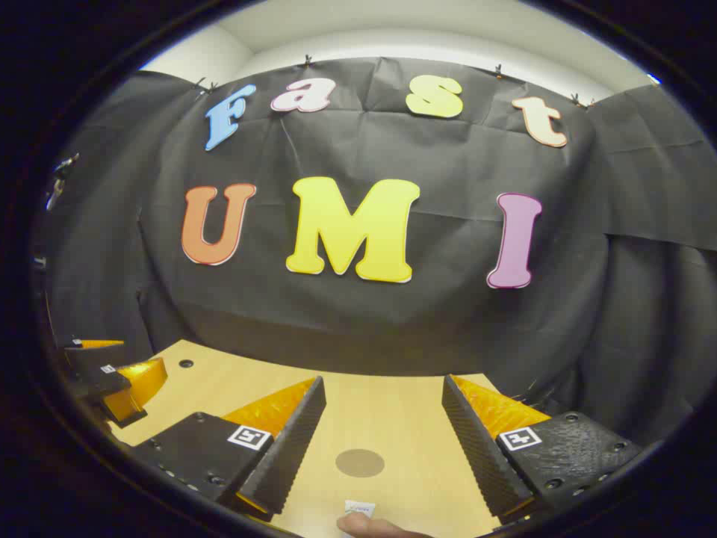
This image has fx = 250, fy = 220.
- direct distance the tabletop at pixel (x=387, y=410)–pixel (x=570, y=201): 0.883 m
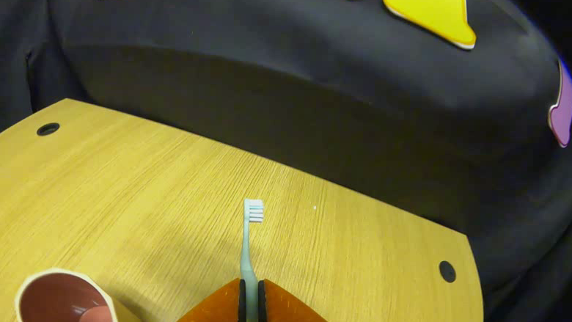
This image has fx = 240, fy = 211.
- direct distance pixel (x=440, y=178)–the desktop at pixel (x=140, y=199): 0.446 m
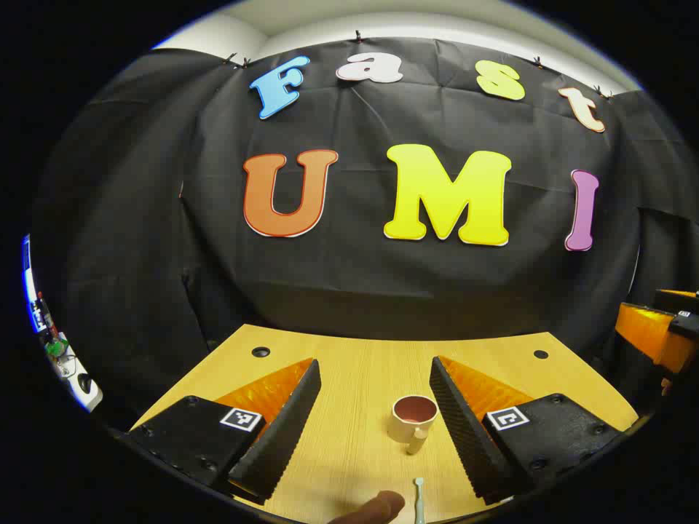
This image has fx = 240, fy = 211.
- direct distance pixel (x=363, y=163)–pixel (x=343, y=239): 0.252 m
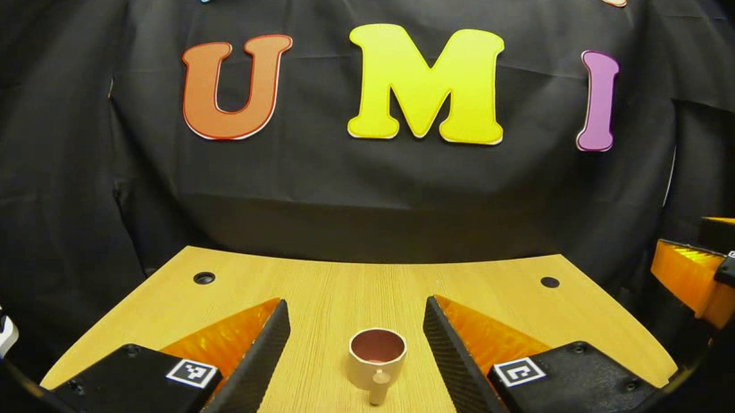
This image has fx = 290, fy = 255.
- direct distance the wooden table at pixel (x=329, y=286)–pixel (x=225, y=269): 0.242 m
